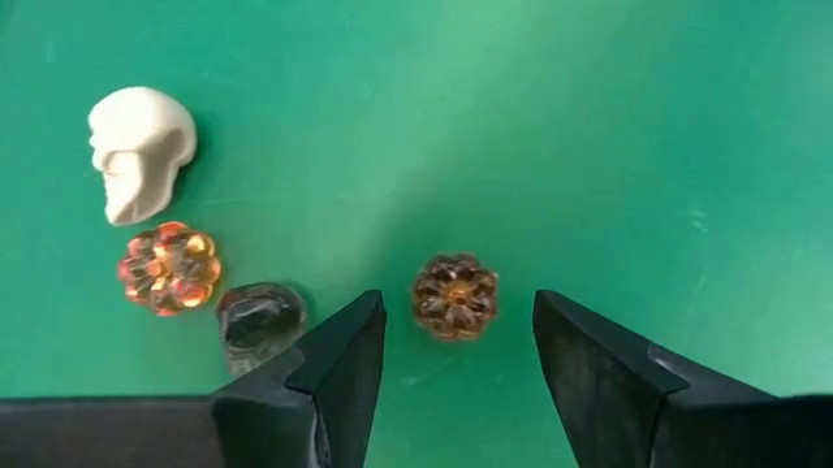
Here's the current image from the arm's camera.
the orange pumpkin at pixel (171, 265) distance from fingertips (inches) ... 2.9
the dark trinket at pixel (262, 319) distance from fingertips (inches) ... 1.9
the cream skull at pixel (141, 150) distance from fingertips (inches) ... 3.3
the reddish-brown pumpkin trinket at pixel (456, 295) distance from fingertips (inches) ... 0.2
